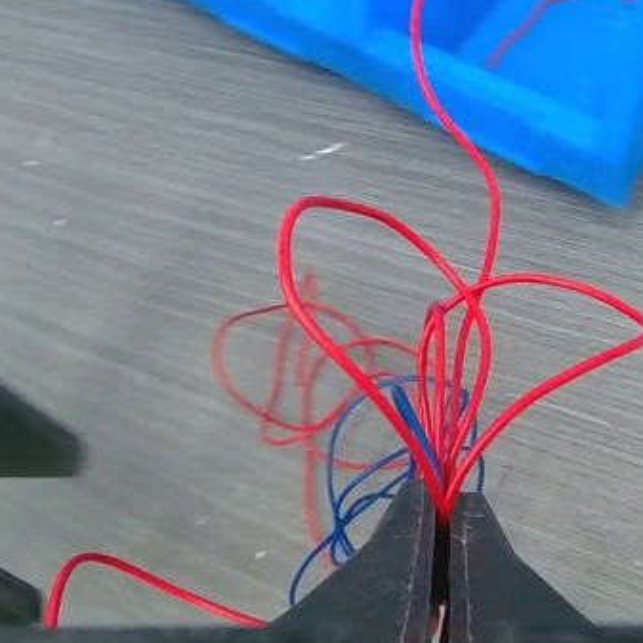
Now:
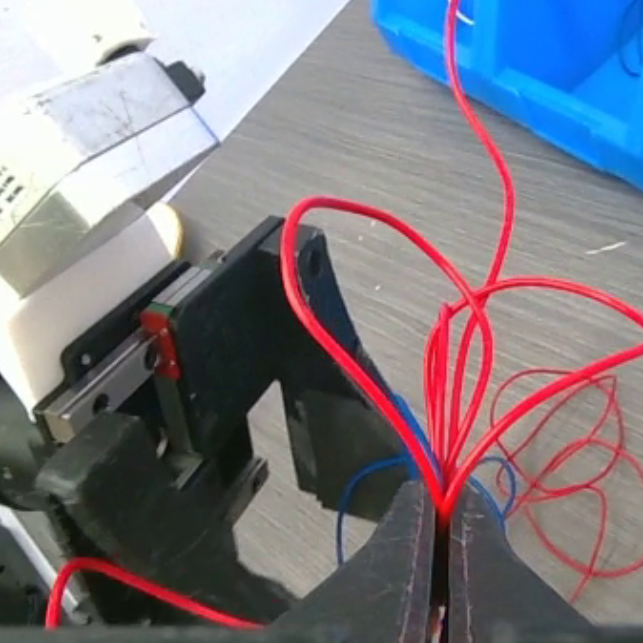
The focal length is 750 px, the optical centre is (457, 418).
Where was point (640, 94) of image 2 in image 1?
out of view
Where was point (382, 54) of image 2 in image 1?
out of view
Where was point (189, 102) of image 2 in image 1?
moved
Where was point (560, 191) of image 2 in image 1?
[264, 90]
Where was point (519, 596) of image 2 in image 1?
on the gripper
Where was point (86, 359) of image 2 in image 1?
moved
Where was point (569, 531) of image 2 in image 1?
[321, 478]
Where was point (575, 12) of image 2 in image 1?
out of view
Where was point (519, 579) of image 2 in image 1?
on the gripper
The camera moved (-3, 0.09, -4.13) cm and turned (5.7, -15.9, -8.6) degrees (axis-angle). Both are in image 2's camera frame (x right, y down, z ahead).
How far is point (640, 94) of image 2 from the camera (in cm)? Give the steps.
Match in image 1: out of view, so can't triangulate
Depth by eye ≈ 38.5 cm
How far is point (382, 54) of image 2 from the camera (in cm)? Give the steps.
Match in image 1: out of view, so can't triangulate
Depth by eye ≈ 65.5 cm
